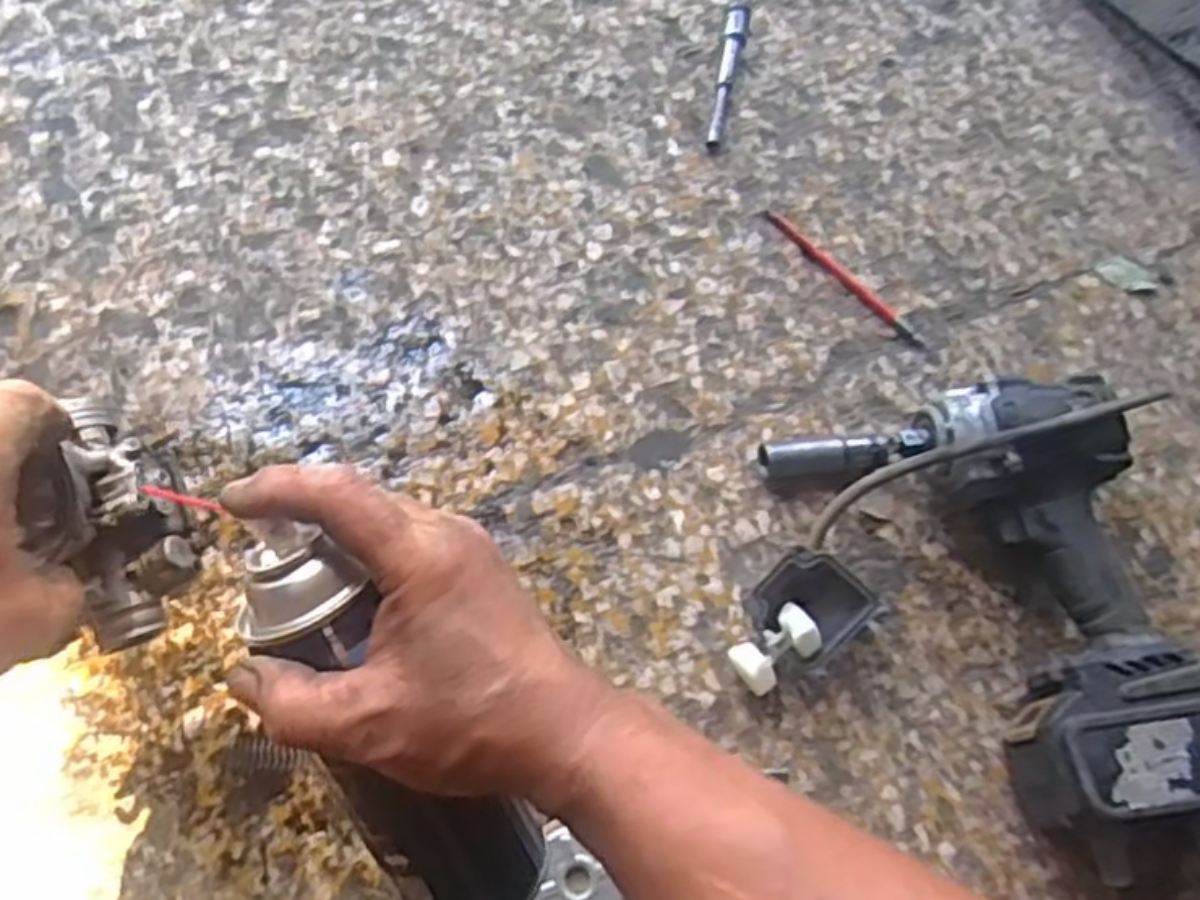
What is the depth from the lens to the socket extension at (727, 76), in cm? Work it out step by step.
Edges: (741, 0), (717, 152)
Actual size parallel to the image plane ≈ 12.0 cm
Apparent size = √((741 − 717)² + (152 − 0)²) = 154 px
Focal length ≈ 1000 px
Depth = focal length × actual size ÷ apparent size = 1000 × 12.0 ÷ 154 = 77.9 cm
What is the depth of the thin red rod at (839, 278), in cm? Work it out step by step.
Edges: (765, 211), (925, 348)
Actual size parallel to the image plane ≈ 15.1 cm
Apparent size = √((925 − 765)² + (348 − 211)²) = 211 px
Depth = focal length × actual size ÷ apparent size = 1000 × 15.1 ÷ 211 = 71.6 cm
